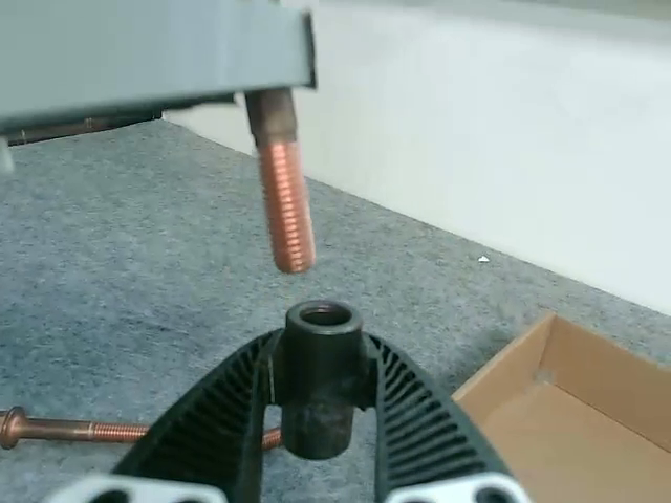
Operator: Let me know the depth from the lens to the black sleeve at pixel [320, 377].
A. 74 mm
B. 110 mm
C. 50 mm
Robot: B
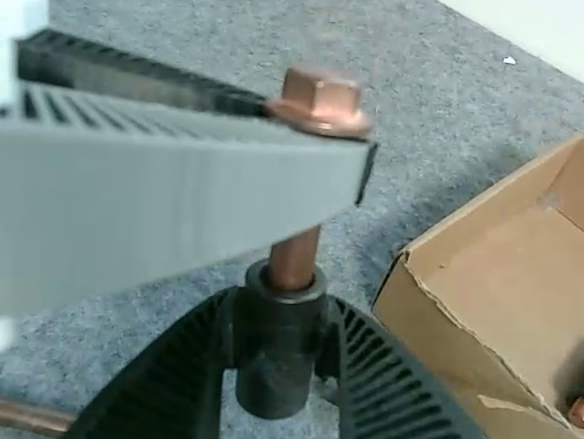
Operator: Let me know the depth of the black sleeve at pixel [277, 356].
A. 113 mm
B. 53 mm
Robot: A
